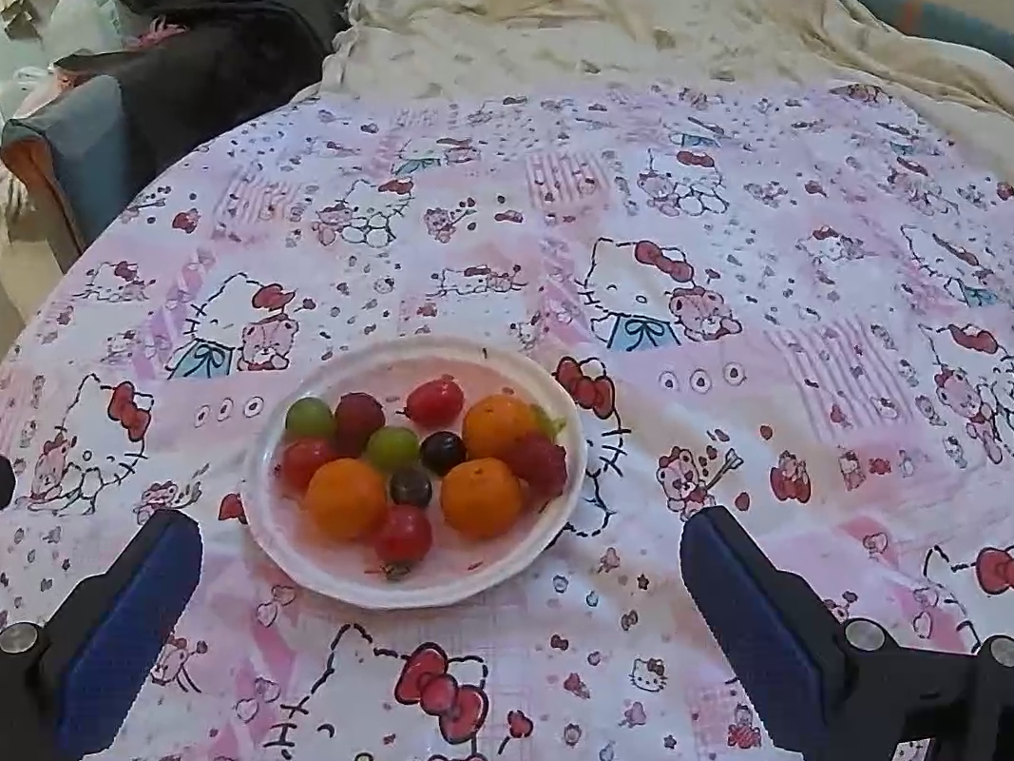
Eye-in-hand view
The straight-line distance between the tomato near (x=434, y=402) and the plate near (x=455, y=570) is 4in.
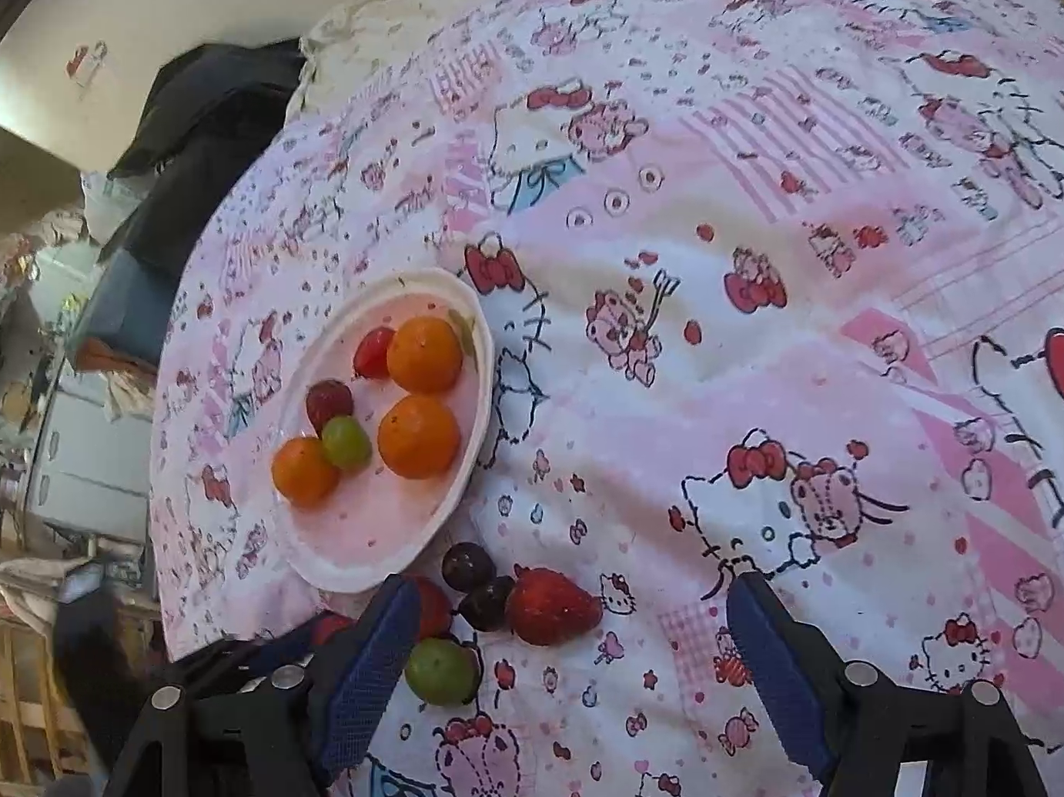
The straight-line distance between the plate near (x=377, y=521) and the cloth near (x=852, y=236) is 11in.
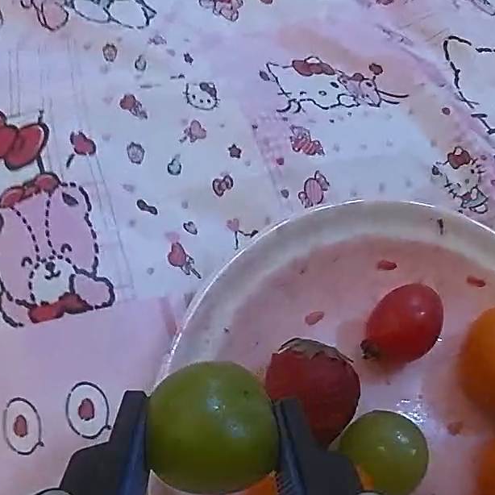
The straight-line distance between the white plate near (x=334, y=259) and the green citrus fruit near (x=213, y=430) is 4in.
